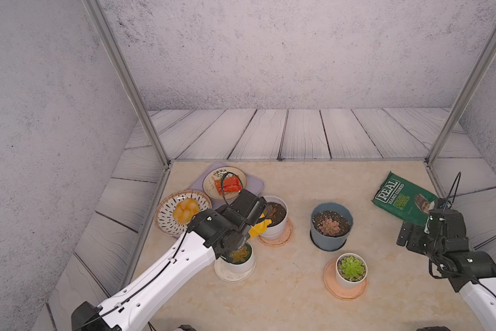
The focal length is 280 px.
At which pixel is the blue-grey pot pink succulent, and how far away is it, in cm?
(331, 225), 89.8 cm
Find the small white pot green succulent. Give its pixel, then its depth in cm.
(351, 268), 79.9 cm
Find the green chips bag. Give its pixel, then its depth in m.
(410, 200), 1.054 m
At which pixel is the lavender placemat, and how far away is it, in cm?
(254, 186), 114.7 cm
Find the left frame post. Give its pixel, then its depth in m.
(122, 60), 0.916 m
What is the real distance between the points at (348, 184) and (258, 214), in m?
0.641
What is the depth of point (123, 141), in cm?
96.8
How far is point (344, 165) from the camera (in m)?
1.226
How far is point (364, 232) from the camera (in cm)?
100.5
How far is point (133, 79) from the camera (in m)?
0.979
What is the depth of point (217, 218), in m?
0.526
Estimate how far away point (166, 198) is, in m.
1.062
